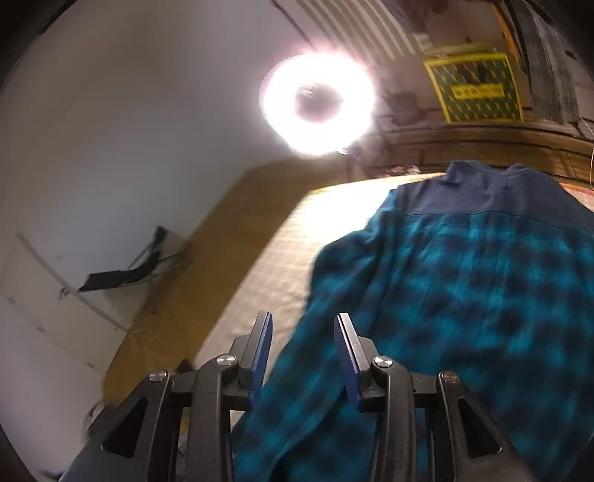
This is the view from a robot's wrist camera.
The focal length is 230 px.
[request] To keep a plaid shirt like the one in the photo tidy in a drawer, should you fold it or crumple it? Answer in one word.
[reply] Fold
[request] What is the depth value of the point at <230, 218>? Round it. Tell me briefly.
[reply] Somewhere near 6 ft.
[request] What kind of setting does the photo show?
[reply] It shows an indoor room with a pale wall and a brownish floor.
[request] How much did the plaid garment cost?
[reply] I can't tell its price from the photo.
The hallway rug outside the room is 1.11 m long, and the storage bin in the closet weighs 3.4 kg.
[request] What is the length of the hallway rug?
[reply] The hallway rug is 1.11 m long.
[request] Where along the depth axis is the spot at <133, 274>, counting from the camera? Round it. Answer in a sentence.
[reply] The spot at <133, 274> sits about 6 ft away.
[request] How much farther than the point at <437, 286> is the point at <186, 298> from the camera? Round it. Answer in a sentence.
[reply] The point at <186, 298> is farther by 4 ft.
